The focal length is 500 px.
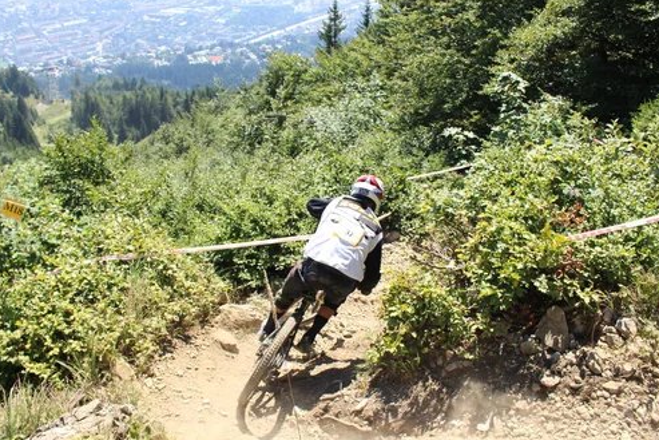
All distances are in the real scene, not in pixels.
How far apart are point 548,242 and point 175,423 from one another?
3724 millimetres

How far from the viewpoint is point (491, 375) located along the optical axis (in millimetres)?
4363

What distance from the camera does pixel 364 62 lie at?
77.8 ft

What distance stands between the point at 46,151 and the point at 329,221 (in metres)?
6.61

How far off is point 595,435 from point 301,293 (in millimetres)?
2696

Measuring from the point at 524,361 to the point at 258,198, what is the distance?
463 cm

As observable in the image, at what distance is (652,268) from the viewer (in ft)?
14.4

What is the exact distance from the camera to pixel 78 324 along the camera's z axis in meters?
4.92

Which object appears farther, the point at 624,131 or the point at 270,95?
the point at 270,95

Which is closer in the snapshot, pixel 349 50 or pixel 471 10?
pixel 471 10

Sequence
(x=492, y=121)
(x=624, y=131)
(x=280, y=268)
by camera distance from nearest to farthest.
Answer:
1. (x=280, y=268)
2. (x=624, y=131)
3. (x=492, y=121)

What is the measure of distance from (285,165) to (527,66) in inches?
201

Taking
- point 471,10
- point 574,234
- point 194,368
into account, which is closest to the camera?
point 574,234

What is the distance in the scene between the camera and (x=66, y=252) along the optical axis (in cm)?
561

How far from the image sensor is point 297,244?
23.0 feet

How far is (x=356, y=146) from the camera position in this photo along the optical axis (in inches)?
404

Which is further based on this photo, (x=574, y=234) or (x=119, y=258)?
(x=119, y=258)

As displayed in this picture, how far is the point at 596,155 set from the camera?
5370 millimetres

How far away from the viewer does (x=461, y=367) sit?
4467 millimetres

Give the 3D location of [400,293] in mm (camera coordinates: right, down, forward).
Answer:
(650, 678, 4674)

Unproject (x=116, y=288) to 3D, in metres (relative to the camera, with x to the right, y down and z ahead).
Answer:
(-2.38, 0.76, 5.55)

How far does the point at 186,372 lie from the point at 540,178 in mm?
4138

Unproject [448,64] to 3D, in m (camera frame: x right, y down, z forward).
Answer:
(2.73, -3.58, 11.69)
